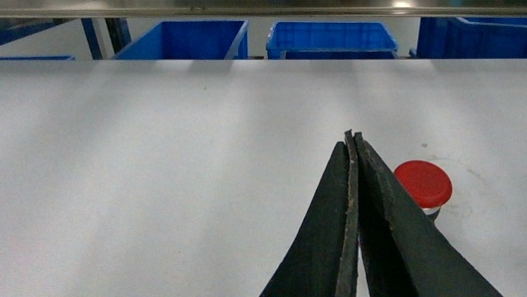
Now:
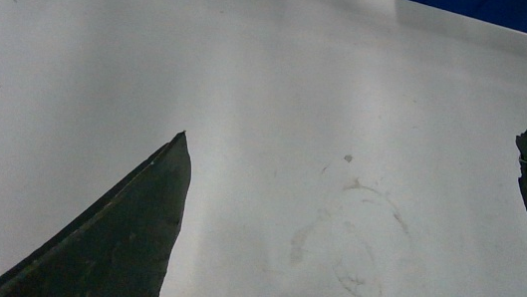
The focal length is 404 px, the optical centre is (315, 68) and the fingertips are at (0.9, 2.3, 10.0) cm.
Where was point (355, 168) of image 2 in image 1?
[431, 150]
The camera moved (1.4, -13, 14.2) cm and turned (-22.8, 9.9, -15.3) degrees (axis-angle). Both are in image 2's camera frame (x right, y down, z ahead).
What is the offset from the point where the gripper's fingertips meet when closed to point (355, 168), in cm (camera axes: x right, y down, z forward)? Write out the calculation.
In image 1: (431, 150)
Lens distortion: small
Without the rotation = (431, 150) rotated by (22.8, -9.9, 15.3) degrees = (354, 6)
Disparity in y = 6 - 168 = -162 px
Pixels from centre = 6 - 68 = -62 px
Depth = (focal length × move down - pixels from centre × move ahead) / disparity = (404 × (-13) - (-62) × 14.2) / (-162) = (-5252 - (-880.4)) / (-162) = -4371.6 / (-162) = 27.0 cm
Right of the camera = (x - centre x) × depth / focal length = (355 - 315) × 27.0 / 404 = 2.7 cm
Down from the camera = (y - centre y) × depth / focal length = (168 - 68) × 27.0 / 404 = 6.7 cm
From the fingertips = (right, down, depth) - fingertips = (2.7, 6.7, 27.0) - (0.9, 2.3, 10.0) = (1.8, 4.4, 17.0) cm
Between the fingers? no
